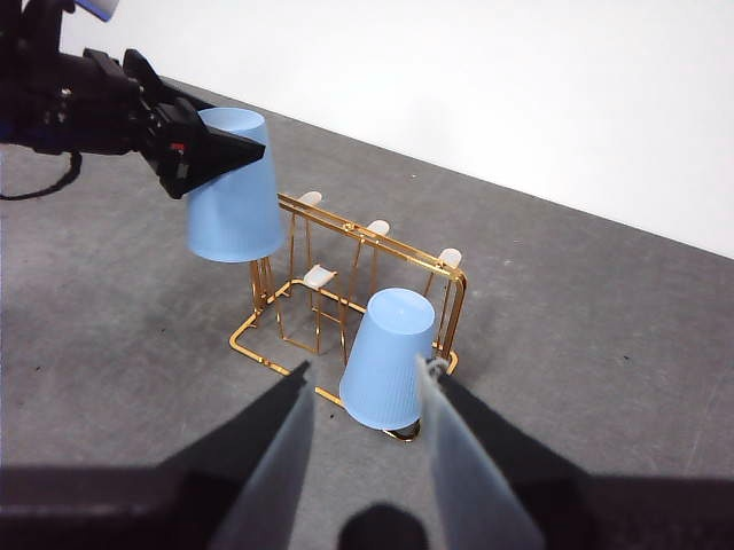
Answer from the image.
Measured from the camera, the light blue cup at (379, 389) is 42.9 centimeters away.
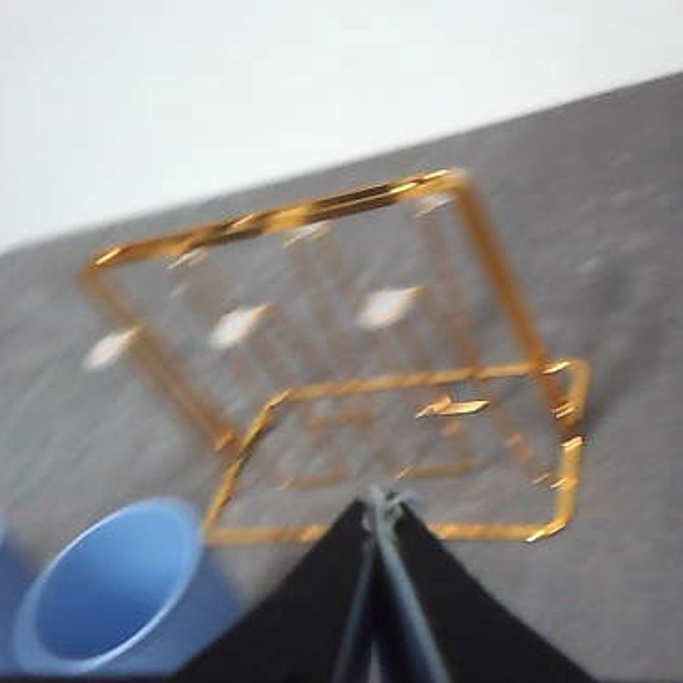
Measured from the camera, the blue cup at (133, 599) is 39.9 centimeters away.
